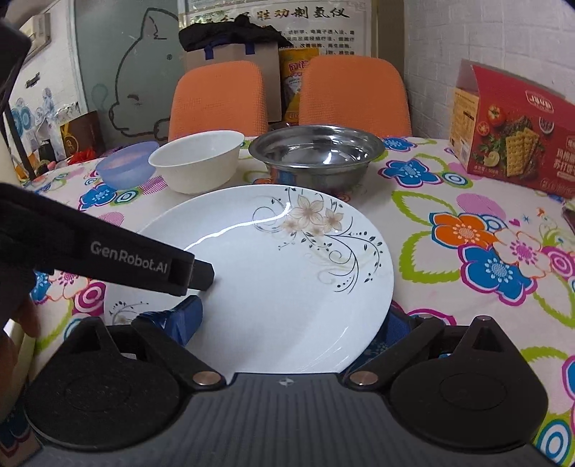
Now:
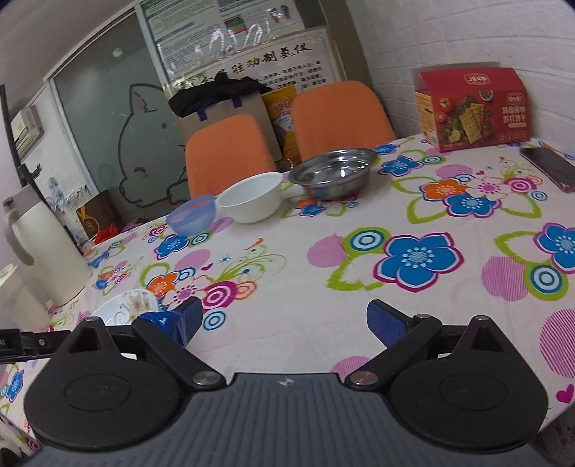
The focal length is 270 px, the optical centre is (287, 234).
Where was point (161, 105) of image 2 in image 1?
[172, 35]
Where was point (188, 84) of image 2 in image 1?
[205, 19]
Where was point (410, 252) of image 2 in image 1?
hidden
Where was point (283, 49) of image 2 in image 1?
[318, 8]
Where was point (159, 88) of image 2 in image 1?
[175, 16]
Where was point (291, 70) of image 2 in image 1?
[320, 33]
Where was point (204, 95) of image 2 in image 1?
[217, 33]
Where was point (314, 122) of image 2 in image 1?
[325, 90]
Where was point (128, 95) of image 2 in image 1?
[142, 18]
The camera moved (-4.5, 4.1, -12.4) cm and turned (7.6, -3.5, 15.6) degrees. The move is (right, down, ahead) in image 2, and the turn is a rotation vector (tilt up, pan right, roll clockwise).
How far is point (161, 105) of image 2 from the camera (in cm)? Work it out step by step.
Match in image 1: (172, 35)
Lens distortion: too large to triangulate
Estimated depth ≈ 131.8 cm
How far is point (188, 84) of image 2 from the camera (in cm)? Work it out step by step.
Match in image 1: (205, 19)
Lens distortion: too large to triangulate
Estimated depth ≈ 124.2 cm
